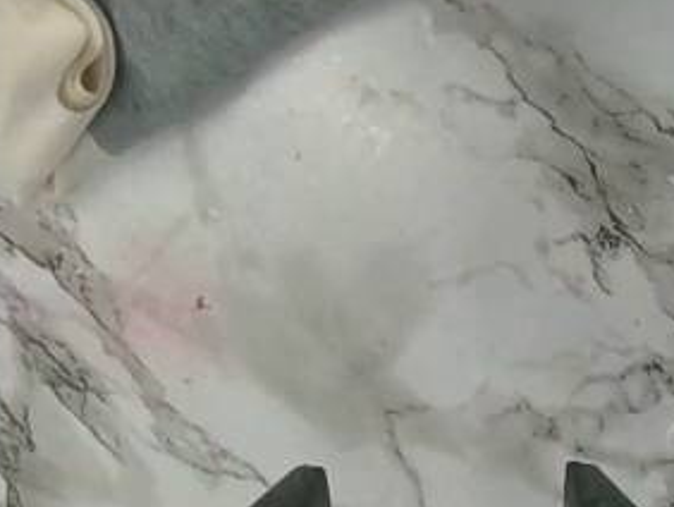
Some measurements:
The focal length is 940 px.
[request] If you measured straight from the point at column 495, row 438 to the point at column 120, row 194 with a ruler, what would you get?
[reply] ~10.6 centimetres.
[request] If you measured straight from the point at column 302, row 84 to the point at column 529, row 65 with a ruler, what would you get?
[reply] ~5.0 centimetres.
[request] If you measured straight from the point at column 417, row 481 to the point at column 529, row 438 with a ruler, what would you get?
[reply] ~3.1 centimetres.
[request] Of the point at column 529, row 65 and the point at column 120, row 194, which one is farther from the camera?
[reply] The point at column 120, row 194.
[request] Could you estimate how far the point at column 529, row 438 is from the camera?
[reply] ~21.0 centimetres.
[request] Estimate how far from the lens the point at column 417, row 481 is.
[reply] ~22.3 centimetres.
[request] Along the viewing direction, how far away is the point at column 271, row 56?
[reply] ~21.2 centimetres.
